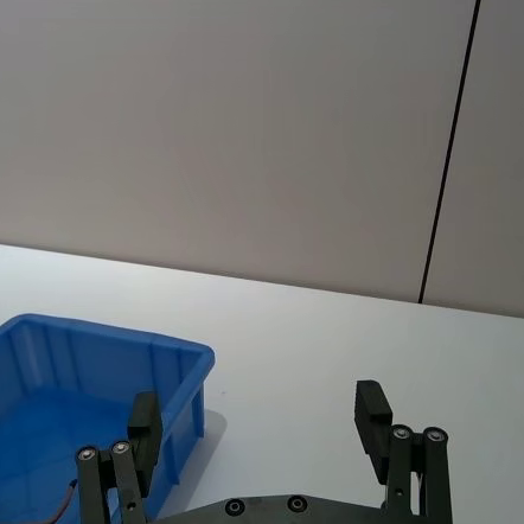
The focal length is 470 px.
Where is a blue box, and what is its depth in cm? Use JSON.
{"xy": [48, 387], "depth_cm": 40.5}
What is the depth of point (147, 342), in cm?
35.5
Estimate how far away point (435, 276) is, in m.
0.533
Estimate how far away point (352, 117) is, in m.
0.489
